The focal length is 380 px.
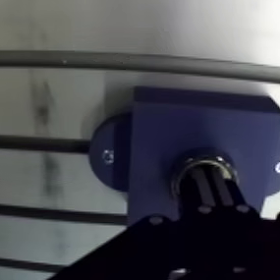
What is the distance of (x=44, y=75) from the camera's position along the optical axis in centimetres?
19.3

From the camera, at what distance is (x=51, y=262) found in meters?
0.252

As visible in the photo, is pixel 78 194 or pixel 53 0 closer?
pixel 53 0

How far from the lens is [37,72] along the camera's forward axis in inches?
7.57

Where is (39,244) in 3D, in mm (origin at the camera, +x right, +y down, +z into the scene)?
(-69, 71, 245)

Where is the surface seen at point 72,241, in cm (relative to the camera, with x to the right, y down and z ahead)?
(-4.5, 6.7, 24.3)

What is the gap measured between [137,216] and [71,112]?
6.7cm

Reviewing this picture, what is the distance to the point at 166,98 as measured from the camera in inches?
7.15

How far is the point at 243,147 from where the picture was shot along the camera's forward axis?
183mm

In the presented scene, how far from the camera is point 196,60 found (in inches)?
7.64

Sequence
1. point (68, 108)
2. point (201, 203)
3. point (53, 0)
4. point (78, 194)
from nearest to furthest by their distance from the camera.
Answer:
point (201, 203)
point (53, 0)
point (68, 108)
point (78, 194)

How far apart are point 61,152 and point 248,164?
104 mm

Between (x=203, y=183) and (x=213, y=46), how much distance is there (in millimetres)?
71

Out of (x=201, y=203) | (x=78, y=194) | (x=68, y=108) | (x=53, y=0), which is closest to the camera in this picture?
(x=201, y=203)

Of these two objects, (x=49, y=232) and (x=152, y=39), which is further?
(x=49, y=232)

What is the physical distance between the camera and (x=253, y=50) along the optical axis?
0.185m

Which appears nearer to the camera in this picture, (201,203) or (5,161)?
(201,203)

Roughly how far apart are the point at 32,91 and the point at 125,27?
0.199 ft

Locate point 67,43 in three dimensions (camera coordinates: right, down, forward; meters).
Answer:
(-0.037, -0.049, 0.186)

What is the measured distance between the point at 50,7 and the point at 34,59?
0.032 metres

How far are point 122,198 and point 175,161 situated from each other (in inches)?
2.13

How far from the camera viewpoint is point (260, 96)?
0.193m

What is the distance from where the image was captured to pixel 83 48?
0.612ft
